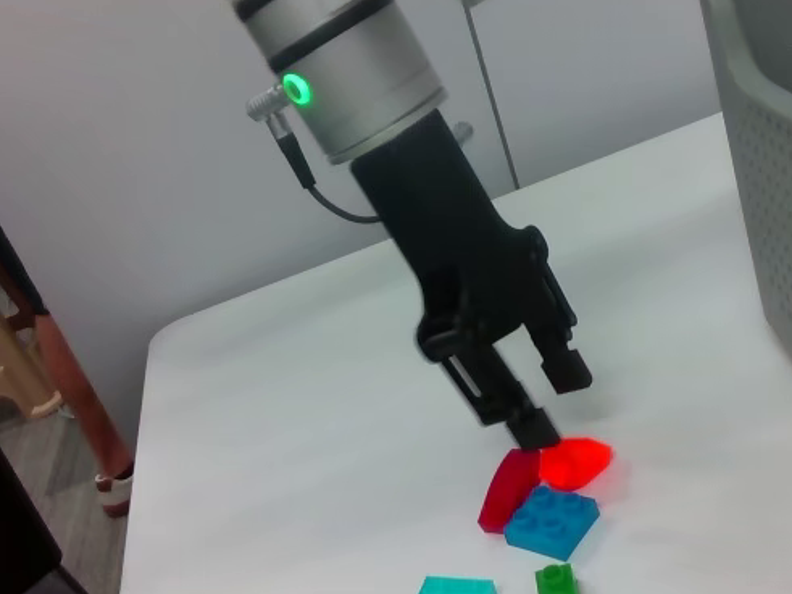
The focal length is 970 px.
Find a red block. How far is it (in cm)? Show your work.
Location: (516, 475)
Endpoints: (482, 529), (533, 452)
Size in pixels = √((533 − 482)² + (529 − 452)²) = 92 px
Actual size ≈ 4.5 cm
Depth = focal length × actual size ÷ size in pixels = 970 × 4.5 ÷ 92 = 47.4 cm
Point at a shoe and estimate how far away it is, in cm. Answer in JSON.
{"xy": [115, 491], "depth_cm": 169.6}
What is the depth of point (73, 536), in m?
1.654
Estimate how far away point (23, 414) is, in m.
2.084
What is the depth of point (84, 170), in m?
0.738
